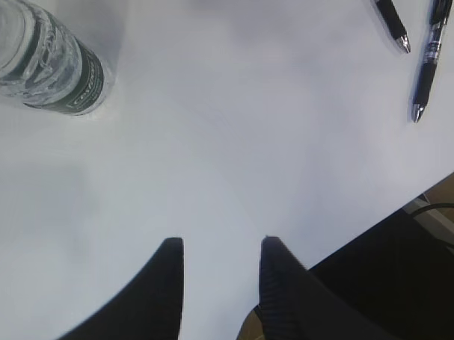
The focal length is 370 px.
If the jaws kept going straight ahead, would they pass within 5 cm of the bottle? Answer: Nope
Depth to the bottle, please. (in cm) Answer: 21.2 cm
